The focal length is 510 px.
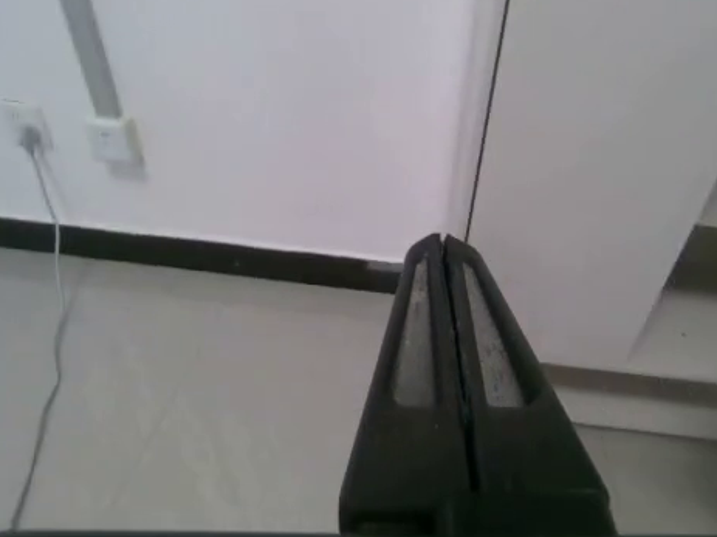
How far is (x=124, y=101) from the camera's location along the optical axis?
744 mm

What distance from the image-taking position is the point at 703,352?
0.610 meters

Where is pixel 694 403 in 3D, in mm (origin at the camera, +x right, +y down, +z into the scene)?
(479, 192, 673)

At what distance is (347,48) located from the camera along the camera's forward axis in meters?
0.652

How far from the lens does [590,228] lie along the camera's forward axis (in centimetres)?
48.0

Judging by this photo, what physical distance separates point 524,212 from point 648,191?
115 mm

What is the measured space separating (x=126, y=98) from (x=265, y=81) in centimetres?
21.0

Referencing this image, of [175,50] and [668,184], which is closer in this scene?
[668,184]

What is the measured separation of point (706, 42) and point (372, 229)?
51.3 centimetres

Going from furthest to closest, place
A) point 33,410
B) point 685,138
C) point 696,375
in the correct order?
1. point 33,410
2. point 696,375
3. point 685,138

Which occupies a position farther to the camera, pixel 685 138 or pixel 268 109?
pixel 268 109

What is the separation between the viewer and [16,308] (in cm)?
84.7

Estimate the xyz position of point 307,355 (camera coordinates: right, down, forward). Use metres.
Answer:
(-0.076, 0.130, 0.767)

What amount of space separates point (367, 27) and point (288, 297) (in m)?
0.429

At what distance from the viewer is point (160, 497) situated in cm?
62.3

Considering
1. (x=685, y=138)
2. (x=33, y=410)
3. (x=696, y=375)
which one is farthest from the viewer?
(x=33, y=410)

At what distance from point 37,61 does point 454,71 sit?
575 millimetres

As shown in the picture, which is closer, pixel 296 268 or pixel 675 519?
pixel 675 519

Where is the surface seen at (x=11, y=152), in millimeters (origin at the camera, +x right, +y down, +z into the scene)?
(-539, -181, 827)

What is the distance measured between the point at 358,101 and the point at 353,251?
0.245 m

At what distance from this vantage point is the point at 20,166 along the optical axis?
83.9cm

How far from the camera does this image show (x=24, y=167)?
0.840m

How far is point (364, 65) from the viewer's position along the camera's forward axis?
0.660 meters
